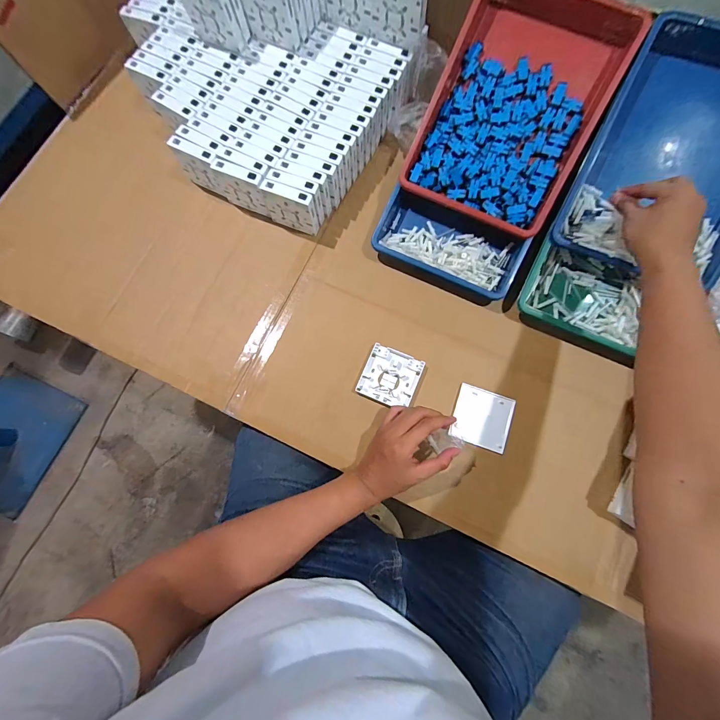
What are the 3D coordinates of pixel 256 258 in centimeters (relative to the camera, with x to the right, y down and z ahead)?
(-18.7, -18.3, 61.4)

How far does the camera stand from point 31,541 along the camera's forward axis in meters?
1.169

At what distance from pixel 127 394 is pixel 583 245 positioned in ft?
4.887

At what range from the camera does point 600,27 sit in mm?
477

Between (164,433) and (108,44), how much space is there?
1099mm

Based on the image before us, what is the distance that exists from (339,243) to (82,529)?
132.6 cm

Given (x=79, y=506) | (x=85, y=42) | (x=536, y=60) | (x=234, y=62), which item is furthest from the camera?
(x=79, y=506)

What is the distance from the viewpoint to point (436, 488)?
51.3 cm

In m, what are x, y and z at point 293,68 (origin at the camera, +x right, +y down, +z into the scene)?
(-0.115, -0.508, 0.592)

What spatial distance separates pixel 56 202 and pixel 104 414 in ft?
2.839

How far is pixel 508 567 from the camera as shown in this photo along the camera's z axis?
1.568 feet

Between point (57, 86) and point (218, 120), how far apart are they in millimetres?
438

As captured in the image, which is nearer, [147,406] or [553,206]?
[553,206]

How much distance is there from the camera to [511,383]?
544mm

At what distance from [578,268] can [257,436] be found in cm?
59.1

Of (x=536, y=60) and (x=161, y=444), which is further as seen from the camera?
(x=161, y=444)

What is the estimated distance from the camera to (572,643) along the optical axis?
44.19 inches

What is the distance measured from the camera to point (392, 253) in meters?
0.570

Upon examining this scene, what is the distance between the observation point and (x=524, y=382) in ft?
1.775

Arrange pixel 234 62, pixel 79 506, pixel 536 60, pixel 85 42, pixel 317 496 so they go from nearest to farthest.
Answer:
pixel 317 496
pixel 536 60
pixel 234 62
pixel 85 42
pixel 79 506

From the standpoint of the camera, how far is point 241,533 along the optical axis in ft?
1.221

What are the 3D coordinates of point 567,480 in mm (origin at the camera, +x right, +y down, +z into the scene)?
(310, 180, 509)

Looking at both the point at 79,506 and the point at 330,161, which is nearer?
the point at 330,161
